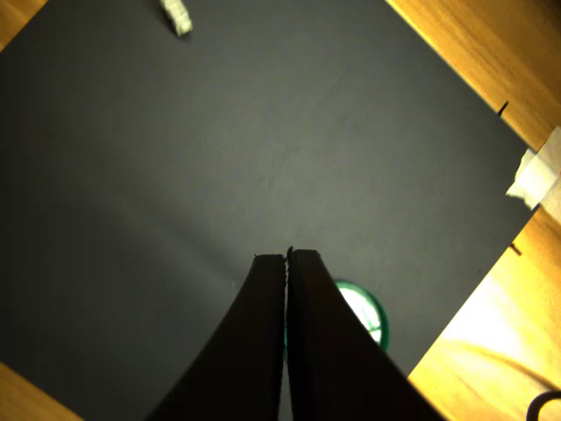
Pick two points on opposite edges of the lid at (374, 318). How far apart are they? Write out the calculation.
Actual span ≈ 4.8 cm
Endpoints: (349, 282), (388, 339)
Apparent span = √((388 − 349)² + (339 − 282)²) = 69 px
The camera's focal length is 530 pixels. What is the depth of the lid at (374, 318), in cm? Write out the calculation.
Depth = focal length × actual span / apparent span = 530 × 4.8 / 69 = 36.9 cm
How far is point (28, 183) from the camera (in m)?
0.318
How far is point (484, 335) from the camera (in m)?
0.376
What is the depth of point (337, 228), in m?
0.351
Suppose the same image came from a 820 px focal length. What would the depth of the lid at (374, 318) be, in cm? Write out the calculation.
Depth = focal length × actual span / apparent span = 820 × 4.8 / 69 = 57.0 cm
